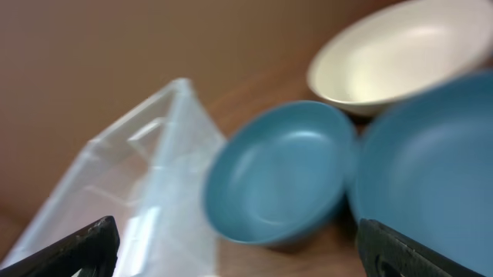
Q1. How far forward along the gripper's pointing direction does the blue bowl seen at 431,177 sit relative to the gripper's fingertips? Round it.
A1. I'd say 12 centimetres.

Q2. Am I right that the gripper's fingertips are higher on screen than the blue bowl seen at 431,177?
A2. No.

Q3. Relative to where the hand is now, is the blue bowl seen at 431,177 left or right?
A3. Right!

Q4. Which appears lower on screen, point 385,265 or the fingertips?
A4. In the picture, point 385,265 appears lower than the fingertips.

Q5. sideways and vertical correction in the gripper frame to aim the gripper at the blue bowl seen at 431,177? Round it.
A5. Shift 17 centimetres right and 6 centimetres down.

